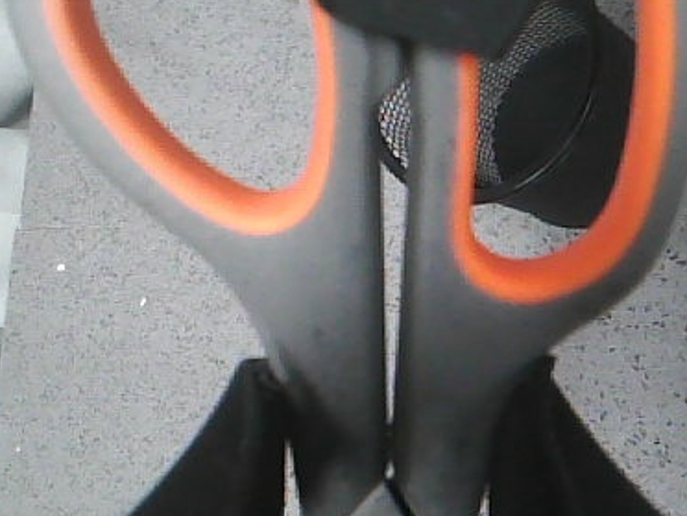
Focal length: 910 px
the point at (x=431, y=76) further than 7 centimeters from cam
Yes
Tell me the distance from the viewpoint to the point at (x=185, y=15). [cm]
51.8 centimeters
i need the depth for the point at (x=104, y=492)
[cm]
51.6 centimeters
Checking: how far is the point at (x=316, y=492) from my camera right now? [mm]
120 millimeters
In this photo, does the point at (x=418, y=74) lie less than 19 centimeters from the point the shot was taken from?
Yes
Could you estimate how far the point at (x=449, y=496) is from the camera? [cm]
12.0 centimeters
